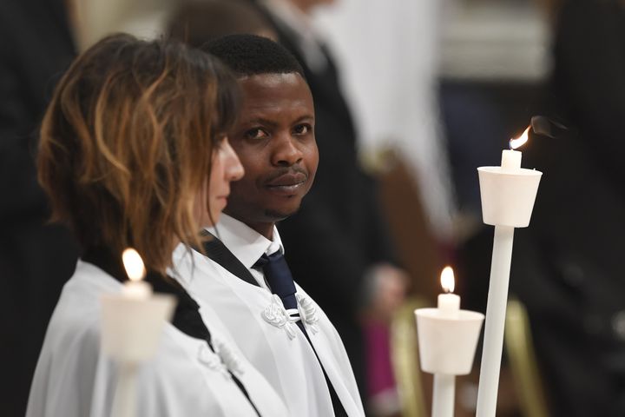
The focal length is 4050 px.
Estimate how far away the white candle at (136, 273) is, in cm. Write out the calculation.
Edges: (126, 248), (140, 299)
Actual size ≈ 5.8 cm
Size in the image = √((140 − 126)² + (299 − 248)²) = 53 px
Depth = focal length × actual size ÷ size in the image = 4050 × 5.8 ÷ 53 = 443.2 cm
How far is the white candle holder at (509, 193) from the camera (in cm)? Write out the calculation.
Edges: (478, 175), (542, 175)
Actual size ≈ 7.5 cm
Size in the image = 542 − 478 = 64 px
Depth = focal length × actual size ÷ size in the image = 4050 × 7.5 ÷ 64 = 474.6 cm
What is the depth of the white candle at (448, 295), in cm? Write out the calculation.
Edges: (448, 266), (448, 315)
Actual size ≈ 5.7 cm
Size in the image = 315 − 266 = 49 px
Depth = focal length × actual size ÷ size in the image = 4050 × 5.7 ÷ 49 = 471.1 cm
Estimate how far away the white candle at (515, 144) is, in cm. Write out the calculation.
Edges: (528, 125), (516, 170)
Actual size ≈ 5.5 cm
Size in the image = √((528 − 516)² + (170 − 125)²) = 47 px
Depth = focal length × actual size ÷ size in the image = 4050 × 5.5 ÷ 47 = 473.9 cm
